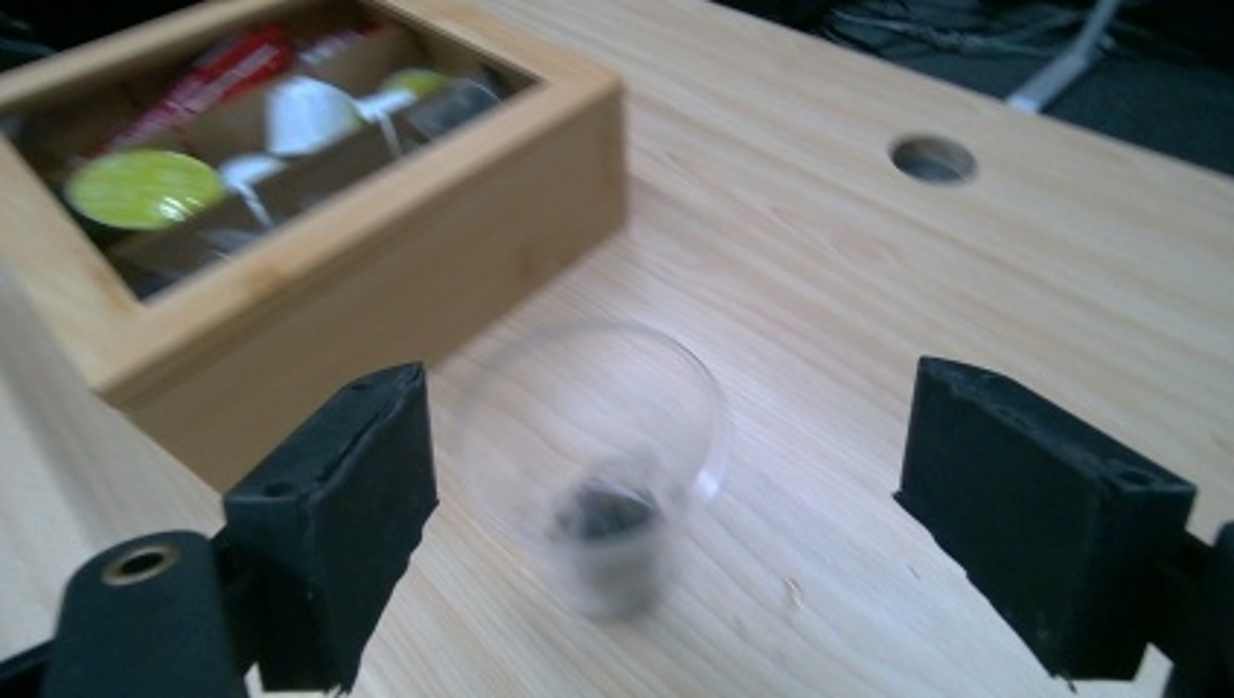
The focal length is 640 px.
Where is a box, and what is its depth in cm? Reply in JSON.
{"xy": [382, 269], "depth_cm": 23.9}
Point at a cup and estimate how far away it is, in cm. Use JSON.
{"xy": [309, 109], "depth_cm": 30.2}
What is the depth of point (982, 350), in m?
0.290
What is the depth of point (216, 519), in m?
0.250
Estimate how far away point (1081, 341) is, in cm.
29.1
